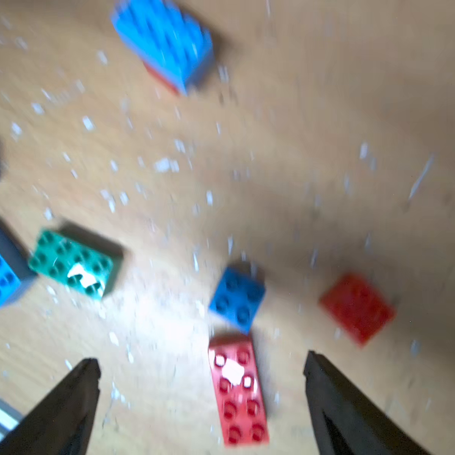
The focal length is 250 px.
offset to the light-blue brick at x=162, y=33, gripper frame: left by 0.9 inches; up by 4.7 inches; forward by 5.5 inches
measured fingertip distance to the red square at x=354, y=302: 5.0 inches
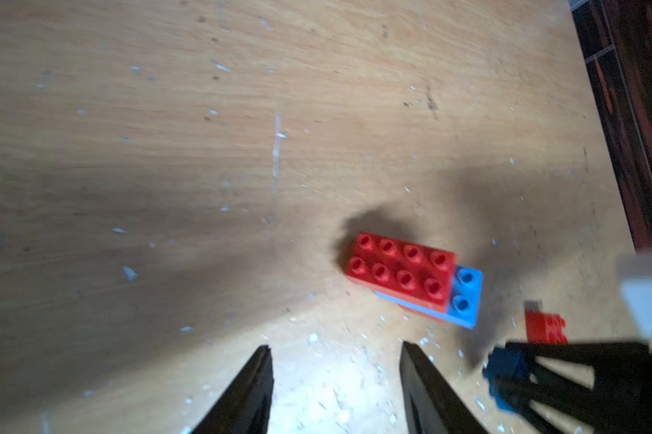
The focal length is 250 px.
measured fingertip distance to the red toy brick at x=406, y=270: 3.0 inches
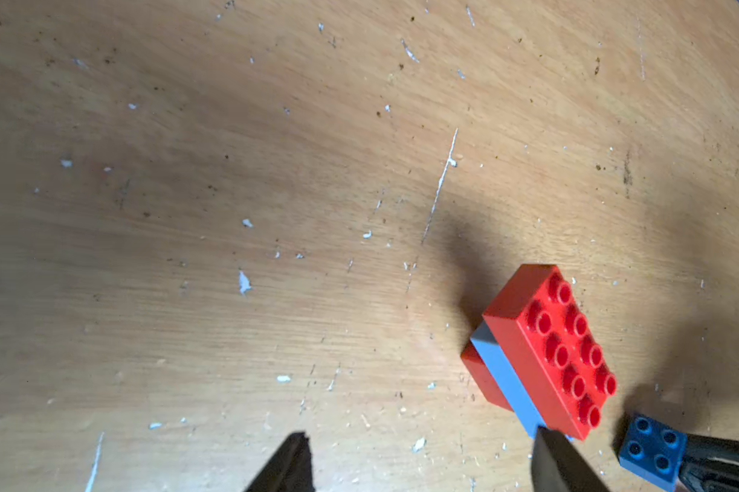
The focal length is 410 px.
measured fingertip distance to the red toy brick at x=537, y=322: 3.0 inches
